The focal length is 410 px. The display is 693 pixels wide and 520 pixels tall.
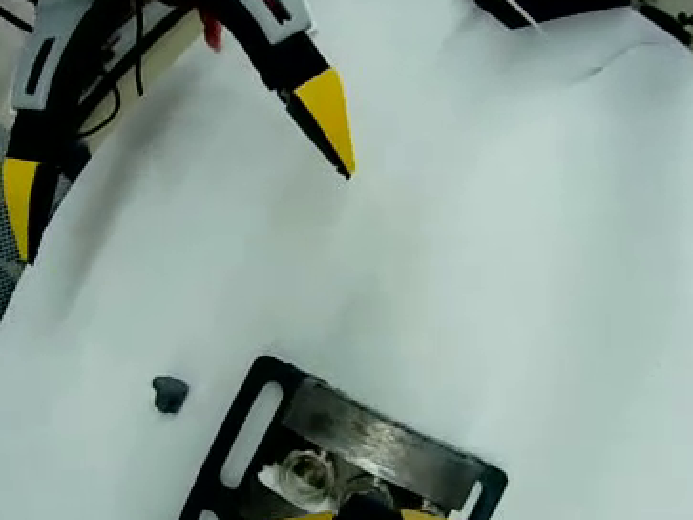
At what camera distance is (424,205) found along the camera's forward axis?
218 millimetres

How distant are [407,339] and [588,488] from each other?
0.432 feet

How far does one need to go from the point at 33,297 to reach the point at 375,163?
0.231 metres

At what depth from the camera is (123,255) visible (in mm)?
211

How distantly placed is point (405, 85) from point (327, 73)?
0.109m

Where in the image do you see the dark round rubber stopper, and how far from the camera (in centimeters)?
[365, 509], 11.1 centimeters

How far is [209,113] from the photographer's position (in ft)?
0.804

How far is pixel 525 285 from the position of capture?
0.662ft

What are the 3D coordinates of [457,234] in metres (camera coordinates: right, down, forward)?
(0.059, -0.015, 0.212)

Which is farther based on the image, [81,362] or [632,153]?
[632,153]

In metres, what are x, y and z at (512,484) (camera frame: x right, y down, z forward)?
(0.083, 0.109, 0.166)

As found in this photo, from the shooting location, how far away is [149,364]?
0.189m

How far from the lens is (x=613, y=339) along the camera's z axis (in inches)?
7.52

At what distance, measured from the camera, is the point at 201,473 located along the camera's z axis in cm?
16.7

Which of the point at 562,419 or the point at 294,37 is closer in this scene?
the point at 294,37

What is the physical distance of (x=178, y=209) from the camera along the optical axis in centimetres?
22.0

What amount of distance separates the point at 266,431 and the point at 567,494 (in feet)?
0.527

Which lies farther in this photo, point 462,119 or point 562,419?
point 462,119
